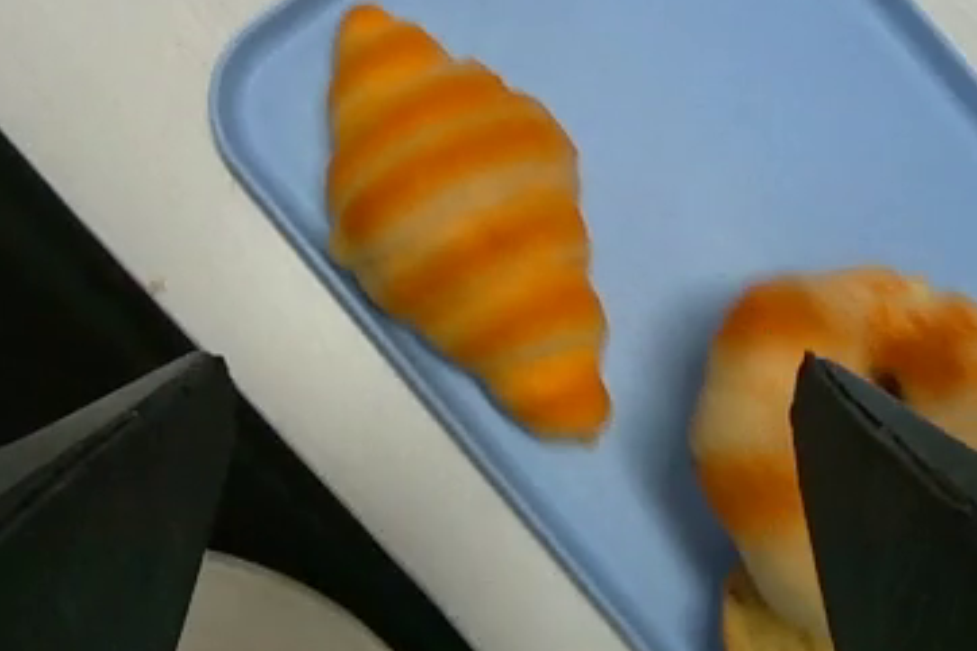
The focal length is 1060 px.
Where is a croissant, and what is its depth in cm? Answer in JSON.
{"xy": [465, 217], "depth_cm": 30.9}
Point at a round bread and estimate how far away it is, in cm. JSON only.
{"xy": [951, 349], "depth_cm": 31.1}
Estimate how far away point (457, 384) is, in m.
0.348
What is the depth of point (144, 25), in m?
0.353
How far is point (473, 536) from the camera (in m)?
0.347
